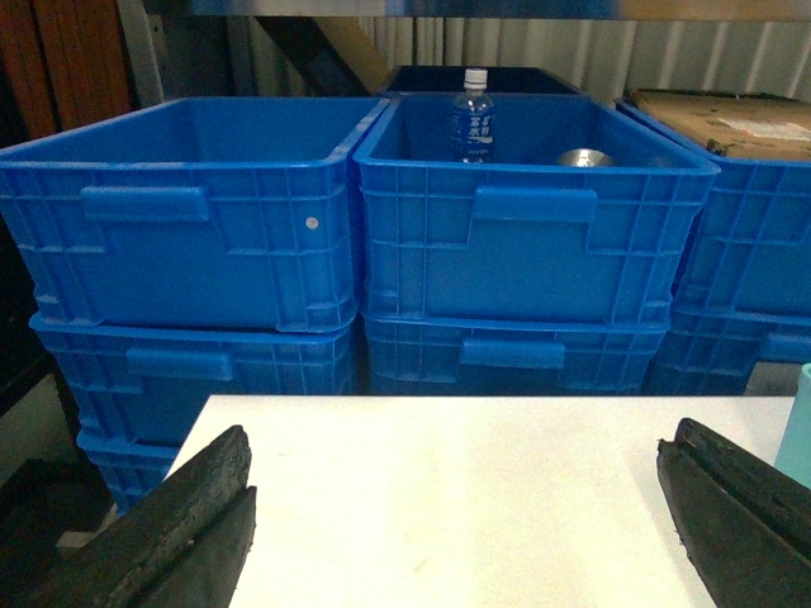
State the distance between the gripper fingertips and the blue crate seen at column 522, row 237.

Something like 38.7 cm.

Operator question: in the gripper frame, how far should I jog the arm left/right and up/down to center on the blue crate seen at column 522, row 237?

Go 8.9 cm to the right and 10.6 cm down.

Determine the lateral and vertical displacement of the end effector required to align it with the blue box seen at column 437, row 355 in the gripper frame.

In the end effector's frame, pointing the fingers straight at the blue box seen at column 437, row 355 calls for a shift of 1.5 cm to the right and 23.9 cm down.

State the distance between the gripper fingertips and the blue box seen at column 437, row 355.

Something like 43.8 cm.

